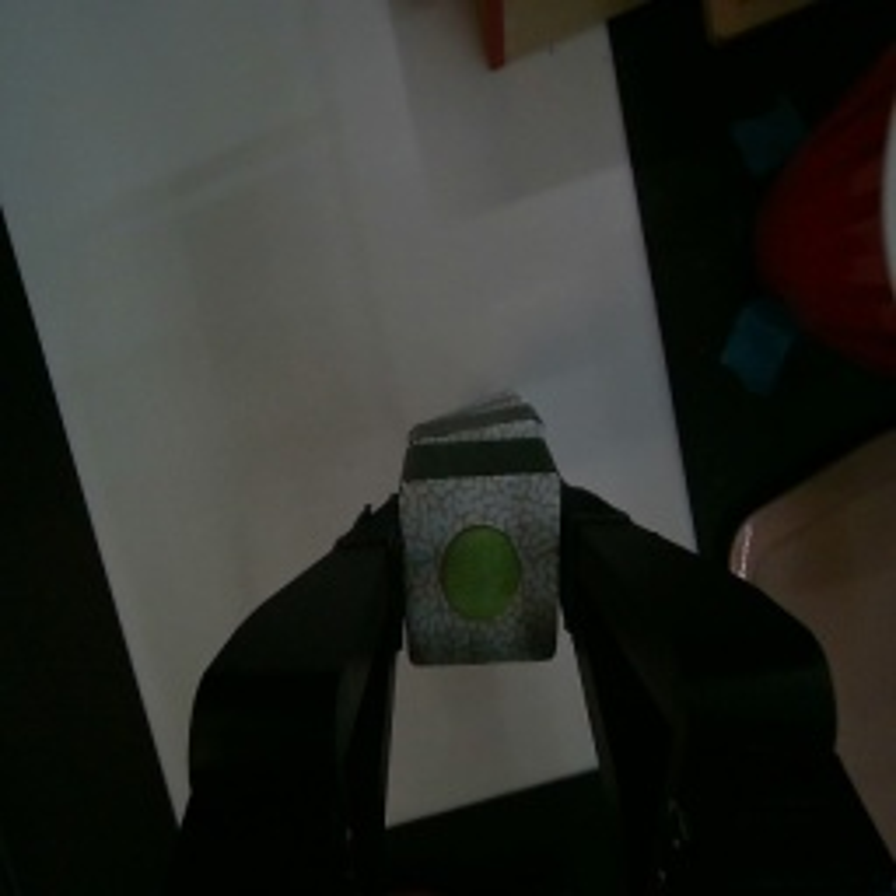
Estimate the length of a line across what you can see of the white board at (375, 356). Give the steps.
Physical size ≈ 28.8 cm
Opposite edges: (63, 412), (652, 308)
Apparent size = √((652 − 63)² + (412 − 308)²) = 598 px
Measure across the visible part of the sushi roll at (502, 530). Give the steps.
Physical size ≈ 3.3 cm
Opposite edges: (404, 530), (558, 530)
Apparent size = 558 − 404 = 154 px
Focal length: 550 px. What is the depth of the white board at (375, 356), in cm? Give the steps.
Distance from the camera = focal length × physical size / apparent size = 550 × 28.8 / 598 = 26.5 cm
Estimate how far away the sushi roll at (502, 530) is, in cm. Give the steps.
Distance from the camera = focal length × physical size / apparent size = 550 × 3.3 / 154 = 11.8 cm
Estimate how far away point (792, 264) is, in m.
0.206
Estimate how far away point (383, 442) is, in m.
0.263
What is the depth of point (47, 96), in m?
0.256
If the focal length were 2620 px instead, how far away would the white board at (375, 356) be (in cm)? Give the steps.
Distance from the camera = focal length × physical size / apparent size = 2620 × 28.8 / 598 = 126.2 cm
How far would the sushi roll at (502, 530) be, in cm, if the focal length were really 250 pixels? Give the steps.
Distance from the camera = focal length × physical size / apparent size = 250 × 3.3 / 154 = 5.4 cm
